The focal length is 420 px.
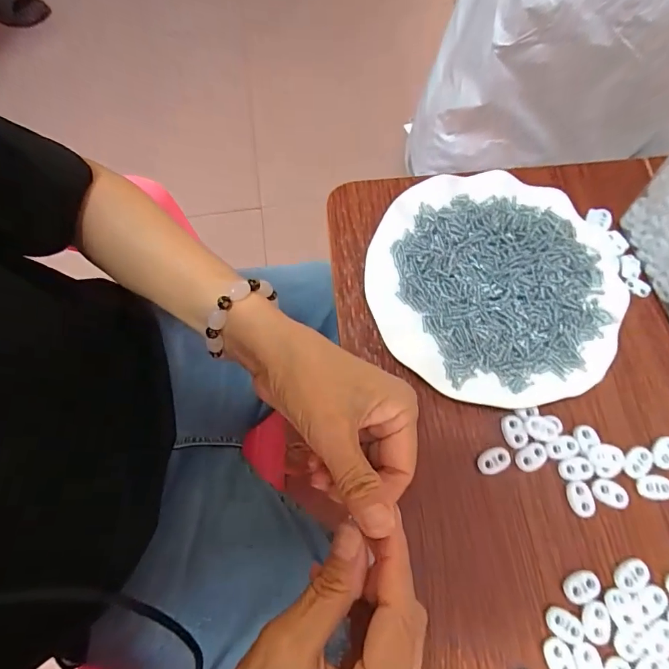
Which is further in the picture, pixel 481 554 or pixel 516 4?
pixel 516 4

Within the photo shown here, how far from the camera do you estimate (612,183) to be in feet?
1.26

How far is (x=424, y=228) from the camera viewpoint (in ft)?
1.09

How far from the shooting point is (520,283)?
31.6cm

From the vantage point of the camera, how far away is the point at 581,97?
0.51 meters

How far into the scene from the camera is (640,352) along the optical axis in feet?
1.04

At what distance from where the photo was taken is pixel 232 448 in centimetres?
44.1

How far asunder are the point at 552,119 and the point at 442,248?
393 mm

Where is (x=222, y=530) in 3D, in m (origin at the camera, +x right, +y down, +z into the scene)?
(-0.109, 0.189, 0.408)

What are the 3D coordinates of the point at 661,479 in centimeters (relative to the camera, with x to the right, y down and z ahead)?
(21.9, 9.8, 28.3)

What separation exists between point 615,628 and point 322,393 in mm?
234

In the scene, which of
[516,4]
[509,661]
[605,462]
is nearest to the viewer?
[509,661]

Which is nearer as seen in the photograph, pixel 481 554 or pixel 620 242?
pixel 481 554

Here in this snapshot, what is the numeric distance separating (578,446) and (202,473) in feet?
1.07

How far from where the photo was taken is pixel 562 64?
49.6 centimetres

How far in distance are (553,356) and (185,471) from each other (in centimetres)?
33.4

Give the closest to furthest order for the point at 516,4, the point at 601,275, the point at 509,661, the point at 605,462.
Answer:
1. the point at 509,661
2. the point at 605,462
3. the point at 601,275
4. the point at 516,4

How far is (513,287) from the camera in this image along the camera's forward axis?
1.038 feet

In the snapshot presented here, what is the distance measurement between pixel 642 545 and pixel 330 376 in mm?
238

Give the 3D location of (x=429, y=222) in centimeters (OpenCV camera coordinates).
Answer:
(7.5, -8.9, 33.3)

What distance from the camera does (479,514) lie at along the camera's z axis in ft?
0.94

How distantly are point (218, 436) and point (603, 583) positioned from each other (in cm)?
33.6

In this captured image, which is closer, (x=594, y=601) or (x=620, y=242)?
(x=594, y=601)
